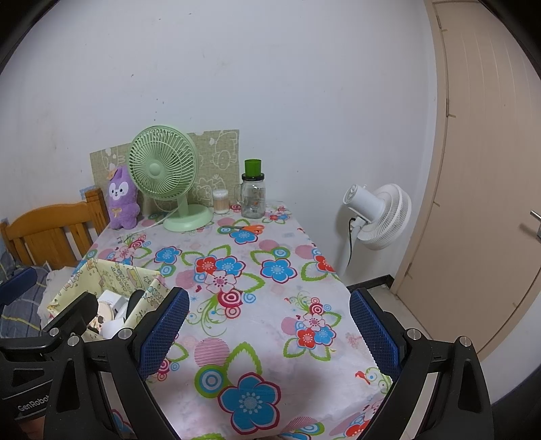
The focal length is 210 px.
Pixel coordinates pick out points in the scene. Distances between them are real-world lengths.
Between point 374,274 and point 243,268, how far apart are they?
3.701ft

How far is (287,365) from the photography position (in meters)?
0.266

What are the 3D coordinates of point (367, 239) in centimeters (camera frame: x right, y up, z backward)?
(38.9, -2.9, -75.9)

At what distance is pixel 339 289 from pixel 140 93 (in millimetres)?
843

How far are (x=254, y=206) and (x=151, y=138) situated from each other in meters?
0.374

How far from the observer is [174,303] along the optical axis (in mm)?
94

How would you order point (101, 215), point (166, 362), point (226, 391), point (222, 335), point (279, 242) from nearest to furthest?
point (226, 391), point (166, 362), point (222, 335), point (279, 242), point (101, 215)

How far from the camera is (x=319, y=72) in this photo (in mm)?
593

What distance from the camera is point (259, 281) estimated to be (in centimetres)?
42.8

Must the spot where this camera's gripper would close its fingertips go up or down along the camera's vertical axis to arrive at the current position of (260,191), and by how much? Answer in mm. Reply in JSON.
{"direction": "up", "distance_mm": 163}

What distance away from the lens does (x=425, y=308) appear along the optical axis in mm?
995

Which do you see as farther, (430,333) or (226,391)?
(430,333)

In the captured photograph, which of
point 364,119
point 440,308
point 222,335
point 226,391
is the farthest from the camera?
point 440,308

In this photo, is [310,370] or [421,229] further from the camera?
[421,229]

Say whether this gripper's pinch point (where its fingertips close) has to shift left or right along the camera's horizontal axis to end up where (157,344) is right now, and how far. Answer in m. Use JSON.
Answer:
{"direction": "left", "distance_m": 0.049}

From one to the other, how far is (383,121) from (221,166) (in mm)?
730

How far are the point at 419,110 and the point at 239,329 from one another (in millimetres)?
1213

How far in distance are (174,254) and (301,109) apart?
643 millimetres

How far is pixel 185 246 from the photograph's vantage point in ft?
1.758

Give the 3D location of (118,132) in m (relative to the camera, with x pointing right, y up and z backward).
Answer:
(-0.540, 0.358, -0.540)

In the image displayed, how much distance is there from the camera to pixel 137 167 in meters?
0.459

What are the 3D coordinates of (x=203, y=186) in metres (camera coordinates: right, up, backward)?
(-0.240, 0.168, -0.734)

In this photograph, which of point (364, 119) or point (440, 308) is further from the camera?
point (440, 308)

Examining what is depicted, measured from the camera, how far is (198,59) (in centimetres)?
49.0

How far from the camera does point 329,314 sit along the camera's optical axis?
1.155 ft

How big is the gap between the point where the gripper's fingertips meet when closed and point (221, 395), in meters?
0.219

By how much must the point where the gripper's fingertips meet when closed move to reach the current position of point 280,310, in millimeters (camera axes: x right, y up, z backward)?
(21, -107, -234)
